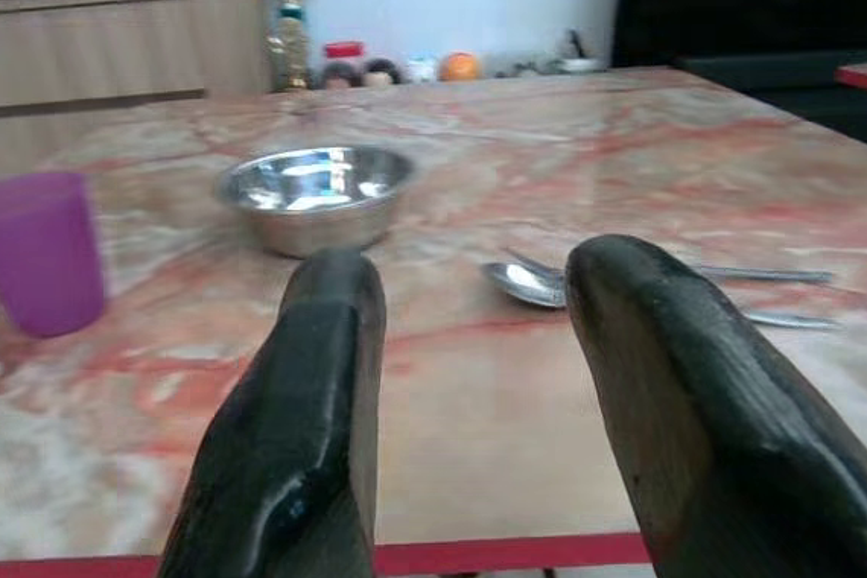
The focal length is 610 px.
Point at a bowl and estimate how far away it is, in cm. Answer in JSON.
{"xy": [317, 192], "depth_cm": 48.3}
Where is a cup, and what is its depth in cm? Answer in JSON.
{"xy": [31, 250], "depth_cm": 33.0}
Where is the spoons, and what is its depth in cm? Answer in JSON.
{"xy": [531, 283], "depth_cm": 34.3}
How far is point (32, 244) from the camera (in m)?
0.329
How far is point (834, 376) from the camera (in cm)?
28.7
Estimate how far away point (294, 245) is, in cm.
41.8
